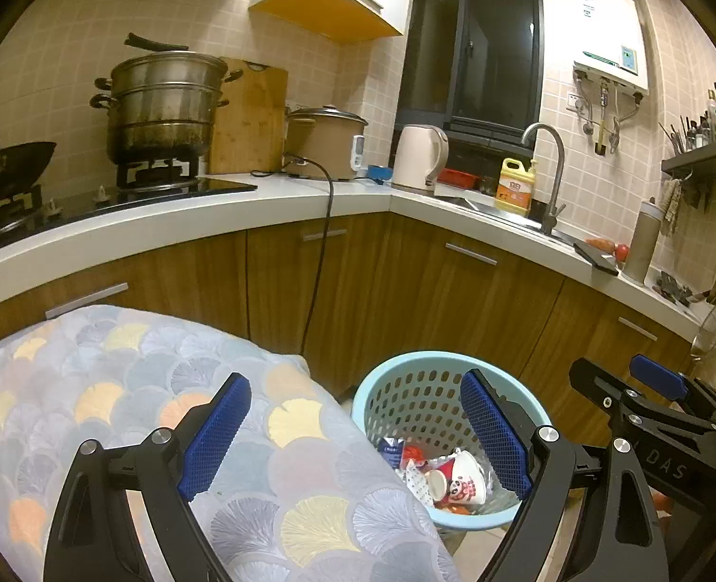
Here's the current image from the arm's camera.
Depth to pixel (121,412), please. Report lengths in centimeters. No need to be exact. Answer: 17 centimeters
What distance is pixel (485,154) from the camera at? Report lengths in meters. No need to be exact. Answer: 1.12 meters
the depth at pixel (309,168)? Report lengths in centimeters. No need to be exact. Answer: 84 centimeters
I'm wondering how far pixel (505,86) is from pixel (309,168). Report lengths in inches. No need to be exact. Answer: 40 inches
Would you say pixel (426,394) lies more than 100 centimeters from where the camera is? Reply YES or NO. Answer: NO
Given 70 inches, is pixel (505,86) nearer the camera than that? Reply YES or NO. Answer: YES
